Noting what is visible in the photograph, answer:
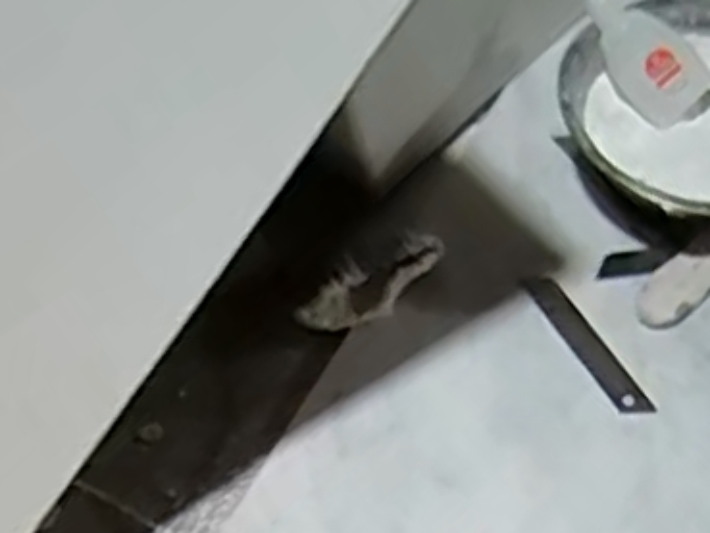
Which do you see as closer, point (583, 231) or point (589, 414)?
point (589, 414)

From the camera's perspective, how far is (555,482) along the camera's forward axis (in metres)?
0.508

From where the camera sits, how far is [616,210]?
24.10 inches

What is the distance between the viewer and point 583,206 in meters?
0.618

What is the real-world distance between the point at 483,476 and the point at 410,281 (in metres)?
0.118

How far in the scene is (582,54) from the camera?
0.622 meters

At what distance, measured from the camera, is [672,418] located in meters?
0.529

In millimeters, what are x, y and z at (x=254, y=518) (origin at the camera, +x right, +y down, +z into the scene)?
(-46, 117, 524)

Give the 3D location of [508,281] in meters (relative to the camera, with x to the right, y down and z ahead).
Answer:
(0.083, 0.008, 0.592)

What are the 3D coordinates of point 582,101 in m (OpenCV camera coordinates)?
(0.127, -0.093, 0.616)

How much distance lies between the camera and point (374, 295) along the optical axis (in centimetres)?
58.3

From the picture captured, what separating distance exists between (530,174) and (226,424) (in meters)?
0.218

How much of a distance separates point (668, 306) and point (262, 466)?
220 mm

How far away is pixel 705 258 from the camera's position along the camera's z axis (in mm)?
569

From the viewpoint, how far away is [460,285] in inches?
23.34

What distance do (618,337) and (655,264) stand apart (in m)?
0.057

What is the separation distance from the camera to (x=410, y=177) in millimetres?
634

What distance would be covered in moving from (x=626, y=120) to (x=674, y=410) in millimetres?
182

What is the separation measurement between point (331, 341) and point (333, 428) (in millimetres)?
53
